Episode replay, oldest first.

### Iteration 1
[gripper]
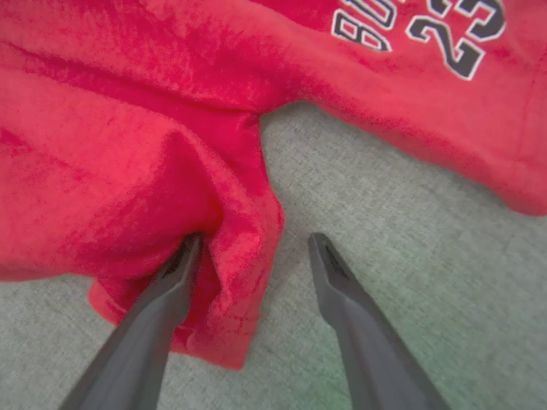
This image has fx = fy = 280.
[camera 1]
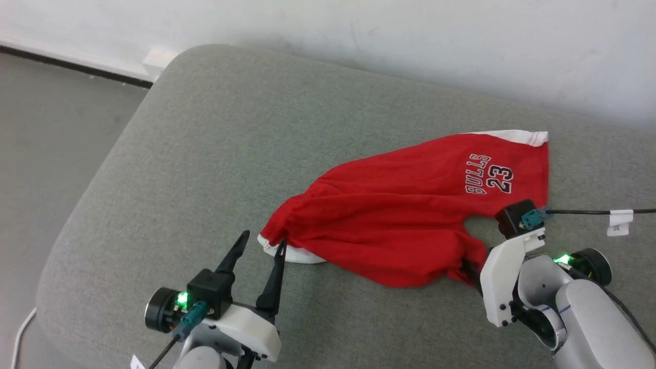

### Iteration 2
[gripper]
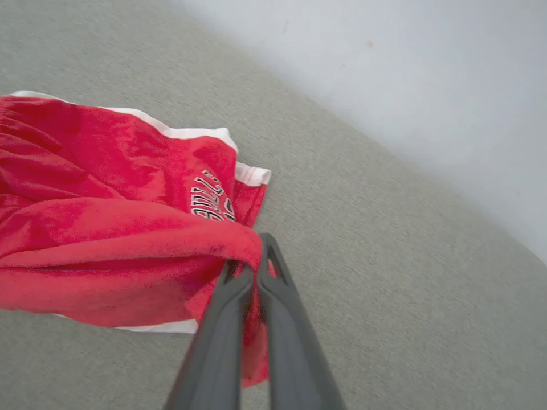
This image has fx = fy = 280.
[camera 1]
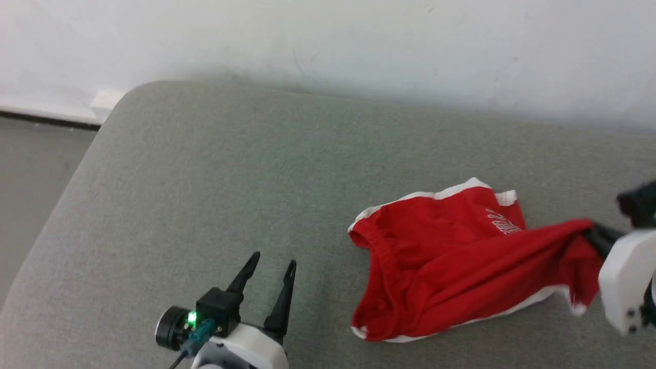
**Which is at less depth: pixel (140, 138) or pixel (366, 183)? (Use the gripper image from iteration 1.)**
pixel (140, 138)

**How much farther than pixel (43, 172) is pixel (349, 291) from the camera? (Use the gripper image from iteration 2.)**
8.1 cm

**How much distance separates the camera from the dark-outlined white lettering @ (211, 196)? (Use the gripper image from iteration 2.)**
22.0 cm

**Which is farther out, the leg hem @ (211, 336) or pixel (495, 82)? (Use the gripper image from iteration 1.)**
pixel (495, 82)

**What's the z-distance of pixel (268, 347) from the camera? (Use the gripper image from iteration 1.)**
9.6 cm

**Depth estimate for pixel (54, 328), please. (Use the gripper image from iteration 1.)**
9.8 cm

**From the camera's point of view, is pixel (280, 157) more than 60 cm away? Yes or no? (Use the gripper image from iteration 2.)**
no

